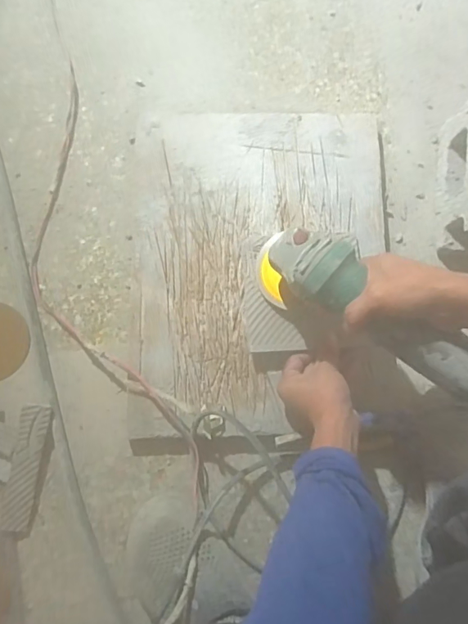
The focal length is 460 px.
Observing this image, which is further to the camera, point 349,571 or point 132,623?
point 132,623

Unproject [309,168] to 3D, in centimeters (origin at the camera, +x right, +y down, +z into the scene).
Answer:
(10.2, -19.7, 61.8)

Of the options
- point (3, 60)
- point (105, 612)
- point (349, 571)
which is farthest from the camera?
point (3, 60)

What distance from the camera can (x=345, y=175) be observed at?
0.618m

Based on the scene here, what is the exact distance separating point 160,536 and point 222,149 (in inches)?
19.14

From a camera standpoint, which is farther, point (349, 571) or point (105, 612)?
point (105, 612)

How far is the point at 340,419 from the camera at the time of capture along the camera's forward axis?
1.587 feet

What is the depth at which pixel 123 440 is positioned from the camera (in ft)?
1.917

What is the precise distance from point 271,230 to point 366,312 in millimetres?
210

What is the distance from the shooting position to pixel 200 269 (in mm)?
592

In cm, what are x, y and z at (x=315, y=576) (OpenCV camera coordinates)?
(5.9, 19.3, 35.4)

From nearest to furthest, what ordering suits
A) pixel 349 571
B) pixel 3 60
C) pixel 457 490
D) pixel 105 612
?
pixel 349 571, pixel 457 490, pixel 105 612, pixel 3 60

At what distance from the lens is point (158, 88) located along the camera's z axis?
0.633 metres

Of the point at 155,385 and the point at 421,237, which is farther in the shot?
the point at 421,237

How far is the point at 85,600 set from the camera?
0.553m

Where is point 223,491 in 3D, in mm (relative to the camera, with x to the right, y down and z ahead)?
(-13, 212, 558)

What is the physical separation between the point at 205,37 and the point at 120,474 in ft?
2.049

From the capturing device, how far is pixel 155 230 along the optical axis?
1.941 feet

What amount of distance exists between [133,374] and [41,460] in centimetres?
15.4

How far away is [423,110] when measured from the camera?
0.666 m

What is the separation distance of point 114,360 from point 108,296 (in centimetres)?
9.4

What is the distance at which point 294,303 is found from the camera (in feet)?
1.855

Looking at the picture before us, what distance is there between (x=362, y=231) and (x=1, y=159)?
19.94 inches
